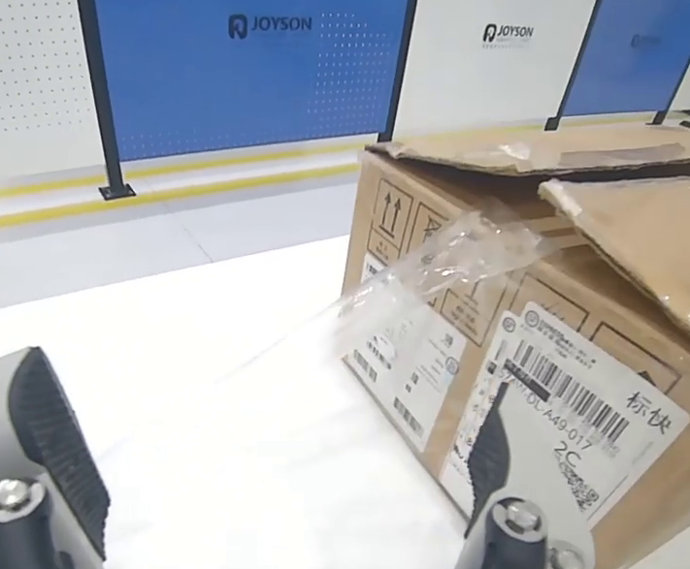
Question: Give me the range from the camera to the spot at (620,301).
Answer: approx. 18.8 cm

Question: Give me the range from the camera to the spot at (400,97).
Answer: approx. 273.0 cm

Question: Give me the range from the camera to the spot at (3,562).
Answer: approx. 5.5 cm

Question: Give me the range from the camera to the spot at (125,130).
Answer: approx. 196.0 cm

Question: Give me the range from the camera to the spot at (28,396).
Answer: approx. 8.5 cm

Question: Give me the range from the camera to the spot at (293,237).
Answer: approx. 189.6 cm

